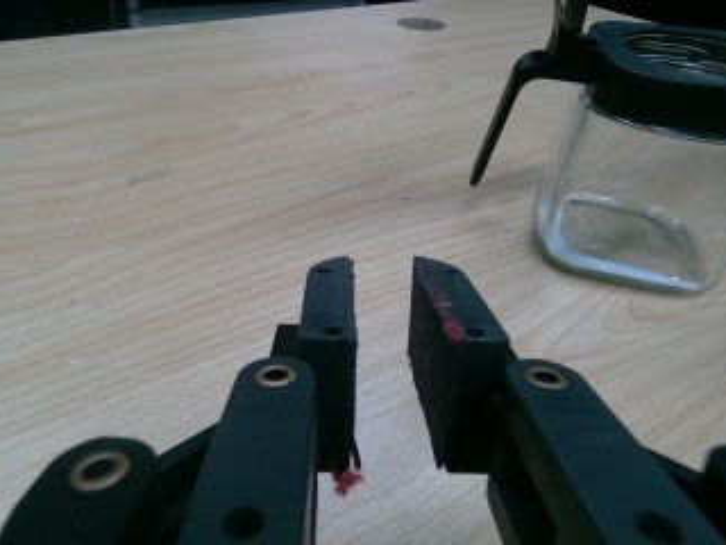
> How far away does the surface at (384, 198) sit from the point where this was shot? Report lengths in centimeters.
24.5 cm
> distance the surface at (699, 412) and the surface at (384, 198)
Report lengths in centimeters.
15.2 cm
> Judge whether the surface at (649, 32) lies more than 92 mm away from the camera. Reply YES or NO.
YES
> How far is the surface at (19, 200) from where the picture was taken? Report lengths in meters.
0.223 m
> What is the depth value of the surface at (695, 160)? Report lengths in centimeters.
17.5 cm
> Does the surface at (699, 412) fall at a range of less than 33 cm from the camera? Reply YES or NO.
YES
